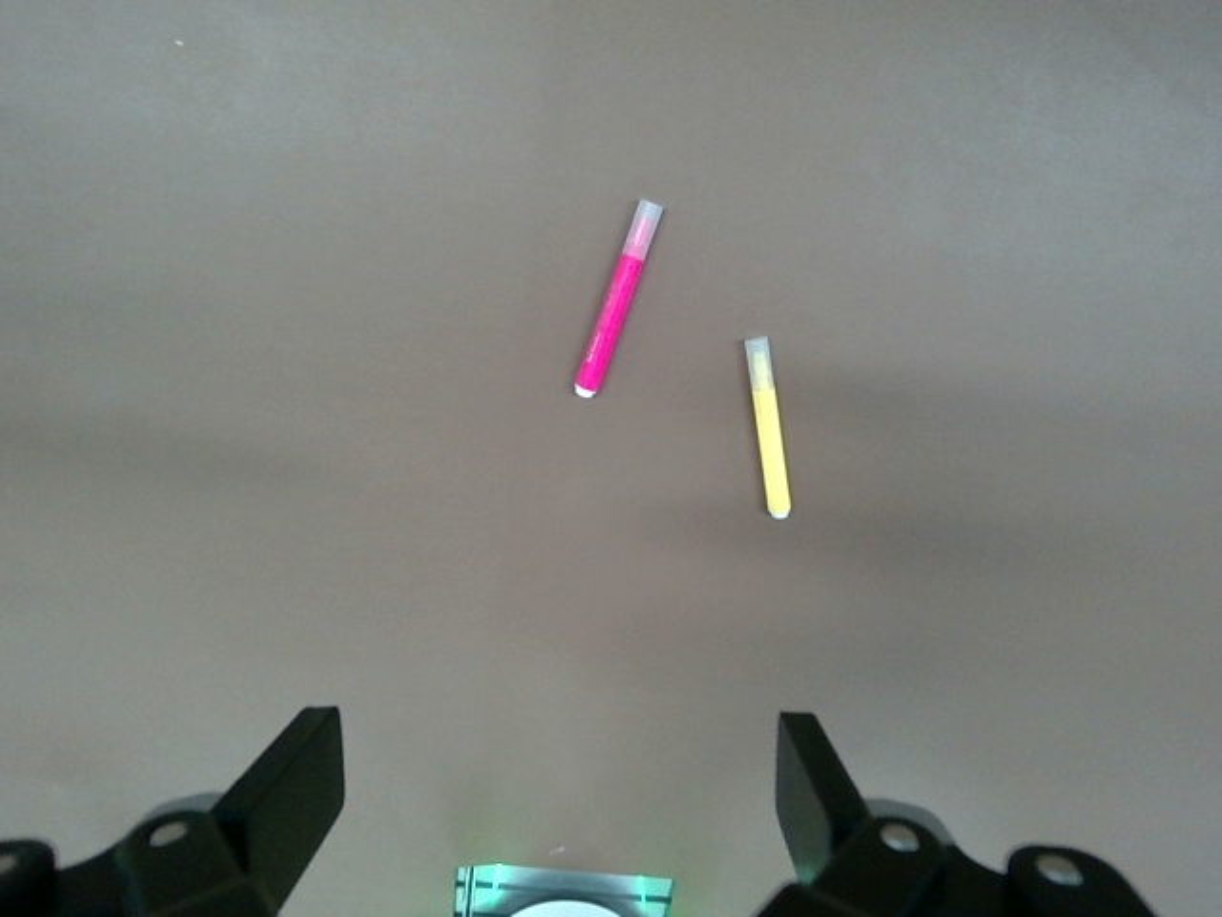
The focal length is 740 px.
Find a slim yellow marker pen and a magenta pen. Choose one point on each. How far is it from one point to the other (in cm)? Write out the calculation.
Slim yellow marker pen: at (757, 344), depth ≈ 49.9 cm
Magenta pen: at (625, 277), depth ≈ 47.9 cm
Difference in the image plane ≈ 9.8 cm
Depth difference = 49.9 - 47.9 = 2.0 cm
Distance = sqrt(difference in the image plane^2 + depth difference^2) = sqrt(9.8^2 + 2.0^2) = 10.0 cm
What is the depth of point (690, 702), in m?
0.600
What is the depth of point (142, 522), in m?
0.537
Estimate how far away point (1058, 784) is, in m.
0.639
